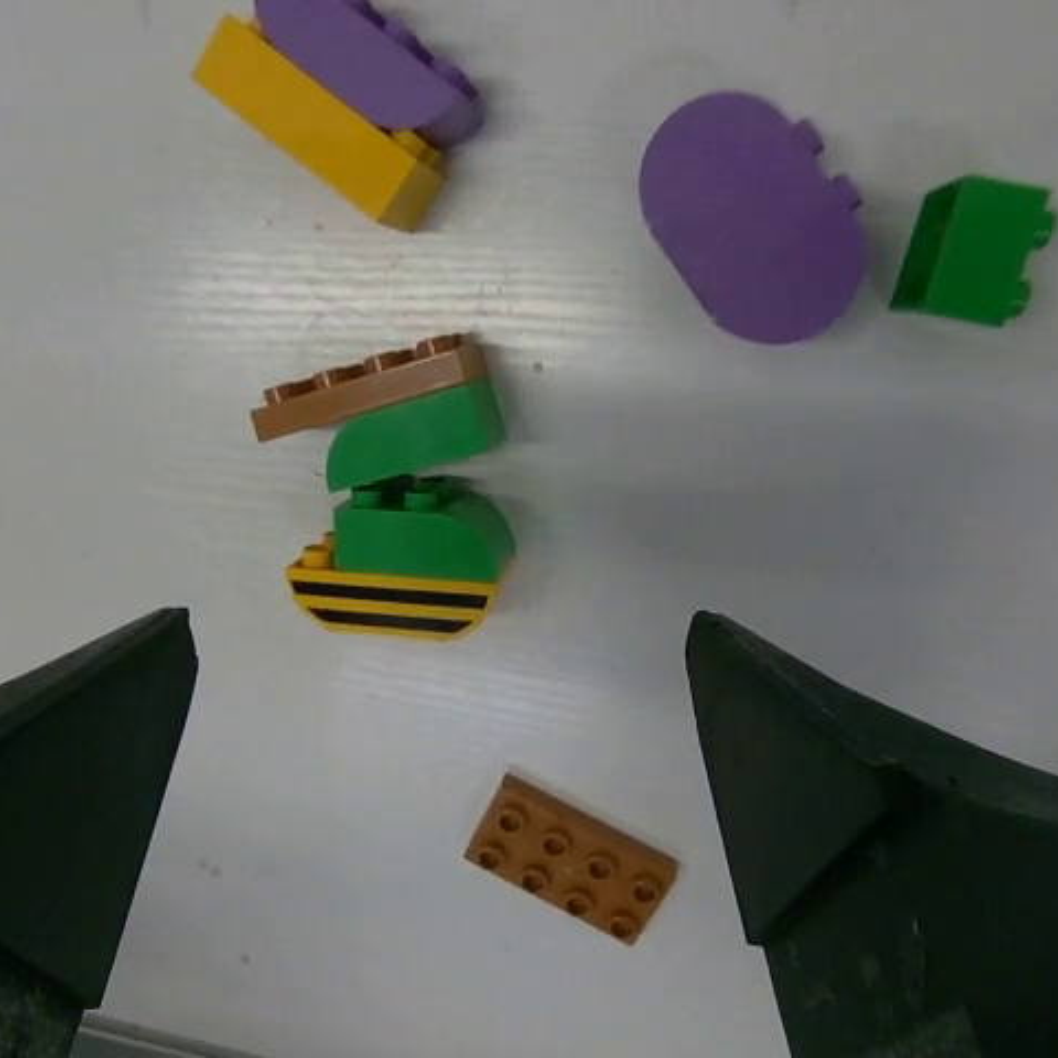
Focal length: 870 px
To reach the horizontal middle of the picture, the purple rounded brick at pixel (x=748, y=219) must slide left.
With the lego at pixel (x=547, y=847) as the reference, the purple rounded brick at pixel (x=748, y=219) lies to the right in the picture.
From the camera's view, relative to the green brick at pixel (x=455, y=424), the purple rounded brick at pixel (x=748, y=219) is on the right.
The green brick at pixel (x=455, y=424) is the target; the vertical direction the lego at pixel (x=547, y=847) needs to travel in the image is up.
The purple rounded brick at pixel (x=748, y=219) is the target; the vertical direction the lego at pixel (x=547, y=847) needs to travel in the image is up.
